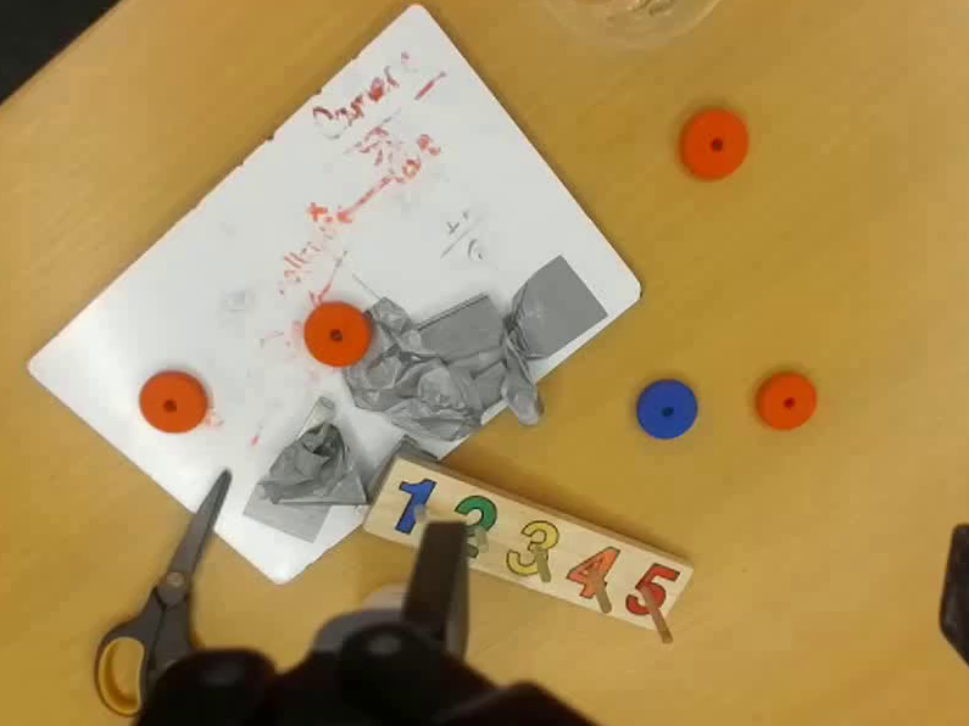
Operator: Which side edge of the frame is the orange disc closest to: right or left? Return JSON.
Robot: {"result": "left"}
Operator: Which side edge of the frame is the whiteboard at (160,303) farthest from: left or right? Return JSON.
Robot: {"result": "right"}
